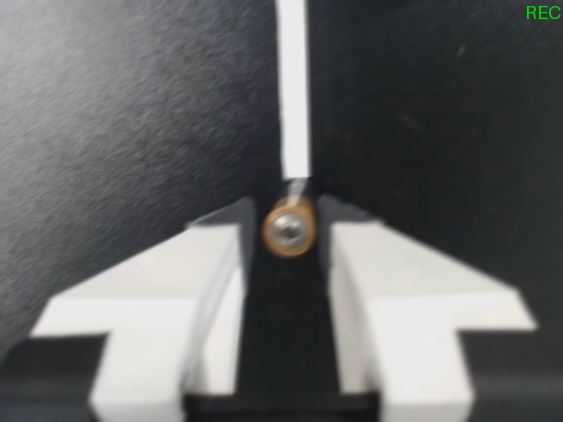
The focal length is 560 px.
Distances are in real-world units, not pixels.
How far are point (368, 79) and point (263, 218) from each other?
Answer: around 59 millimeters
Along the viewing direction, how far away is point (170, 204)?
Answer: around 197 millimeters
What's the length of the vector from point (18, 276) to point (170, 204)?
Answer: around 63 millimeters
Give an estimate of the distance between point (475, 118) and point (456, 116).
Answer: around 6 millimeters
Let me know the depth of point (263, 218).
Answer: around 196 millimeters
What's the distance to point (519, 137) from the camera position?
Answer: around 190 millimeters
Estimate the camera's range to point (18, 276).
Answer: around 205 millimeters
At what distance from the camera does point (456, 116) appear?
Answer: around 189 millimeters
